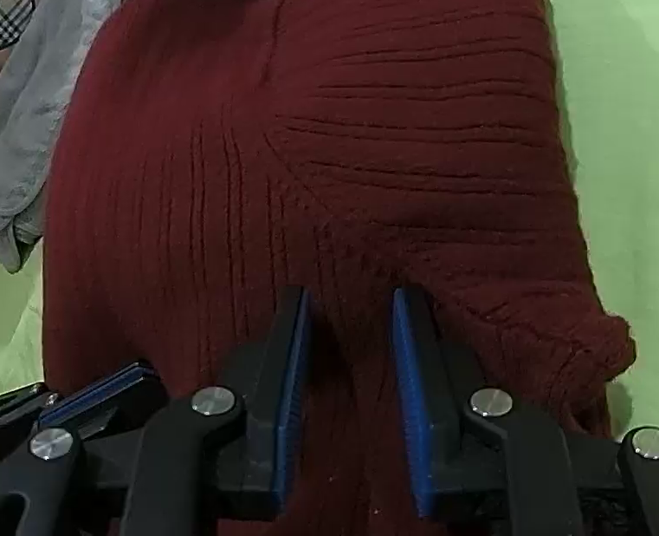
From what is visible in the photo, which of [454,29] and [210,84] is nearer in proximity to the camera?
[454,29]

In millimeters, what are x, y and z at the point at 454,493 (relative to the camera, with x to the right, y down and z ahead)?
(17, 33, 70)

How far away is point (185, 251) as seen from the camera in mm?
151

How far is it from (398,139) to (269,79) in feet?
0.193

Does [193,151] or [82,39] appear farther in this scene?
[82,39]

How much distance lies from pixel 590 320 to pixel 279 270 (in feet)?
0.255

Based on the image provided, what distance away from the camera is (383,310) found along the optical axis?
0.127 meters

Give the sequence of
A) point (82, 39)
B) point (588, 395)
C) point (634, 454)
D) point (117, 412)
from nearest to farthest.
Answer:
point (634, 454) → point (588, 395) → point (117, 412) → point (82, 39)

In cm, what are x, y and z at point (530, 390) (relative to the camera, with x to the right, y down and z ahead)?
(4.2, 2.8, 10.5)

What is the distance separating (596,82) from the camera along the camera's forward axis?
14.2cm

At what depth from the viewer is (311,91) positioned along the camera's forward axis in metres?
0.154

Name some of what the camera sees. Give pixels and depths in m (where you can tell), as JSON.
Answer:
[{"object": "folded grey garment", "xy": [35, 91]}, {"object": "sweater", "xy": [356, 131], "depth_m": 0.141}]

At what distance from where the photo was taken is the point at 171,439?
74 mm

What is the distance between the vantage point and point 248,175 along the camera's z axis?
148mm

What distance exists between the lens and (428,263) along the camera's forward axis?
0.125 meters

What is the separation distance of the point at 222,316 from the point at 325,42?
96mm

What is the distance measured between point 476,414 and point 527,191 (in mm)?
66

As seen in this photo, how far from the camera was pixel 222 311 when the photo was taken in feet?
0.471
